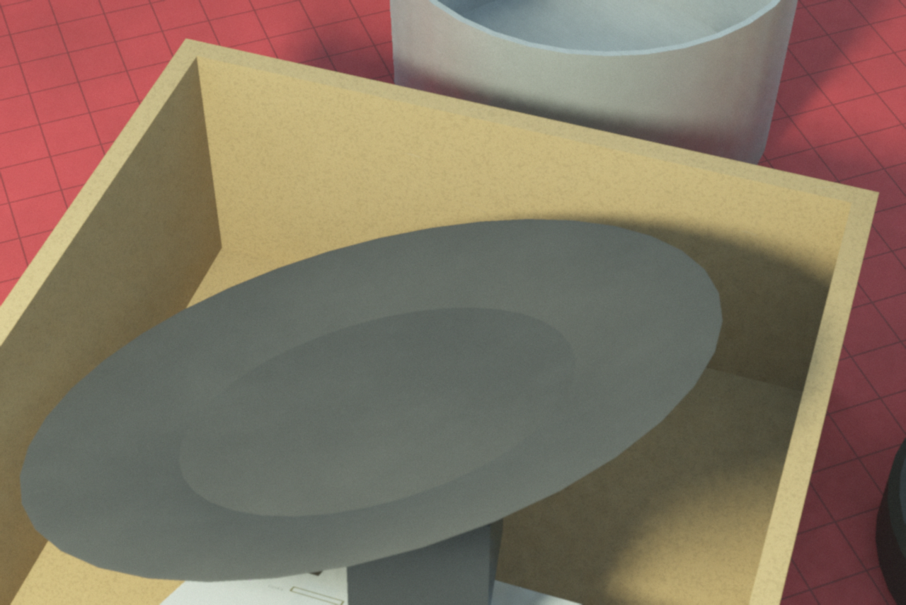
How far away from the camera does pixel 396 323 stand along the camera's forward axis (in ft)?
2.21

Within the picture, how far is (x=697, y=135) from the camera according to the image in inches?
31.80

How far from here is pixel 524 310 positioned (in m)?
0.65

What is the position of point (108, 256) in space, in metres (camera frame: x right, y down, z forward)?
(-0.140, -0.019, 0.709)

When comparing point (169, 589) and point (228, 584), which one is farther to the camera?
point (169, 589)

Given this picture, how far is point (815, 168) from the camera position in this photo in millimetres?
877

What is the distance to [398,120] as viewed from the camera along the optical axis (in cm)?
73.6

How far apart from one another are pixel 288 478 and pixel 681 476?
223 millimetres

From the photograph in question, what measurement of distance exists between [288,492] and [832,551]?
0.857 ft

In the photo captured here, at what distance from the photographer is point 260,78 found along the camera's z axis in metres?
0.74

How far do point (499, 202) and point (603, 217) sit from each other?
46 mm

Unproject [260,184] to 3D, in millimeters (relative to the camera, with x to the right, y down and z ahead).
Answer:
(-88, -54, 793)

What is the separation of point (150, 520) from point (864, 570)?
309 mm

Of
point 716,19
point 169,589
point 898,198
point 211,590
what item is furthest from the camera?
point 716,19

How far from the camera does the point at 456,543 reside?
22.70 inches

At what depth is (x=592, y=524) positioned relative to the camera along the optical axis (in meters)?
0.73

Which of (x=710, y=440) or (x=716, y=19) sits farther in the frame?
(x=716, y=19)

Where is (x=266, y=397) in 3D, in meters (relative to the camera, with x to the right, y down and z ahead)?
(-0.068, 0.035, 0.641)

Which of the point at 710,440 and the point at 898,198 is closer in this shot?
the point at 710,440

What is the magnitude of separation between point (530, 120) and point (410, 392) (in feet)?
0.51

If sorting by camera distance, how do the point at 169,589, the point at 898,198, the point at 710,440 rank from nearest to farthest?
the point at 169,589, the point at 710,440, the point at 898,198

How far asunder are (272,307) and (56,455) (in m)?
0.12

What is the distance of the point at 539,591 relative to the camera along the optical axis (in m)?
0.70
